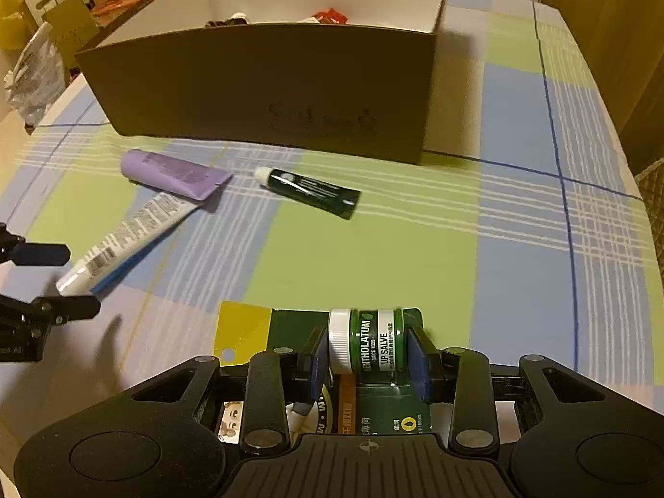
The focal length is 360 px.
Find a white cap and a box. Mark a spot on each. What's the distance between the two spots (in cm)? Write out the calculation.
White cap: at (338, 325), depth ≈ 14.0 cm
Box: at (349, 88), depth ≈ 23.0 cm
Offset across the image ≈ 14.0 cm
Depth offset = 23.0 − 14.0 = 9.0 cm
Distance = √(offset across the image² + depth offset²) = √(14.0² + 9.0²) = 16.6 cm
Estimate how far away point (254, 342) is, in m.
0.16
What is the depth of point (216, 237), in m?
0.25
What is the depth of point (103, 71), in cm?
24.0
